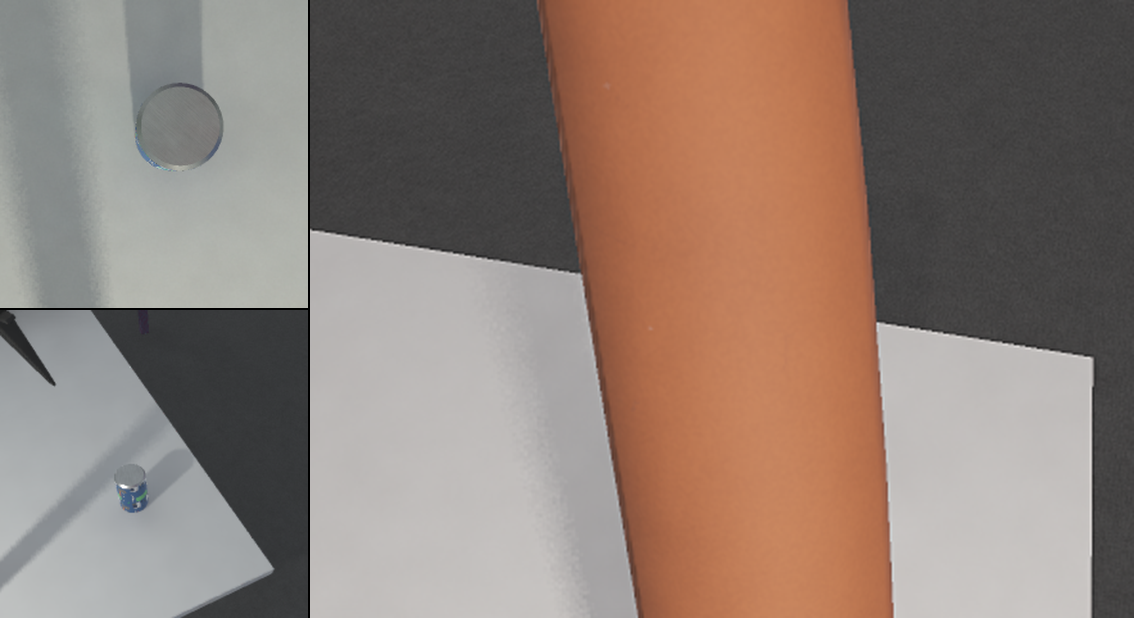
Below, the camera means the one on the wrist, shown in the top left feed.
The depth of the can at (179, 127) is 15.3 in.
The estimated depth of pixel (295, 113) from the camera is 20.0 in.
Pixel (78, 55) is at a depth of 19.6 in.
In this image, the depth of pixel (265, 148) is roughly 19.9 in.
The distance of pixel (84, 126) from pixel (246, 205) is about 7.6 in.
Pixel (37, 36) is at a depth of 19.5 in.
